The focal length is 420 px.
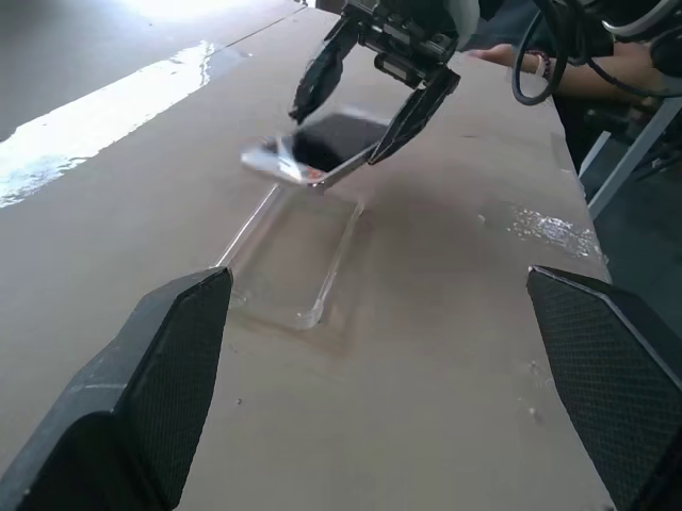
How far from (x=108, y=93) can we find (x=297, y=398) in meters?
0.292

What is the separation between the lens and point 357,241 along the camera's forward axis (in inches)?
10.26

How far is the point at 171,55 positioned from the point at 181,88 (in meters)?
0.074

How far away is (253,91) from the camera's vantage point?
1.244ft

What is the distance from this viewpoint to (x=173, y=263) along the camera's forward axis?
0.708ft

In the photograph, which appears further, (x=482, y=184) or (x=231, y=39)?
(x=231, y=39)

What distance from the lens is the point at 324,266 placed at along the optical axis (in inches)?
9.39

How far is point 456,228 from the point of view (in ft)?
0.960

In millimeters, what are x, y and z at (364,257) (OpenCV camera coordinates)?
(14, 0, 252)

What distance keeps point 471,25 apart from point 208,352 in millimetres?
259

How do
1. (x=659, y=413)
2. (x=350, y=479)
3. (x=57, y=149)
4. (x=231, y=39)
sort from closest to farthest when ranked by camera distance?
(x=659, y=413), (x=350, y=479), (x=57, y=149), (x=231, y=39)

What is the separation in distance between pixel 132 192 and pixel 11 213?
0.060 metres

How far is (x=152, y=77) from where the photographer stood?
1.179ft

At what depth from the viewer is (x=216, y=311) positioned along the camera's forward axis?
0.091m

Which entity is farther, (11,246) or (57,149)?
(57,149)

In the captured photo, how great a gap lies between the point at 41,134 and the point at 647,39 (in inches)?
16.98

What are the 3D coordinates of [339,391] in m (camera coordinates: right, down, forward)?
(-0.001, 0.059, 0.182)

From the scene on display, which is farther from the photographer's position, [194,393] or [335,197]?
[335,197]

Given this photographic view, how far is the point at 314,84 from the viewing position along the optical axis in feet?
0.933

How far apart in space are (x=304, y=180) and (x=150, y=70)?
0.199 meters

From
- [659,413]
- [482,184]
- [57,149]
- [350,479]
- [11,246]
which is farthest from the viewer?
[482,184]

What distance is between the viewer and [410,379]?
19.5 centimetres

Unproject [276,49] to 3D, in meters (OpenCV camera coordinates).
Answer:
(-0.073, -0.236, 0.470)
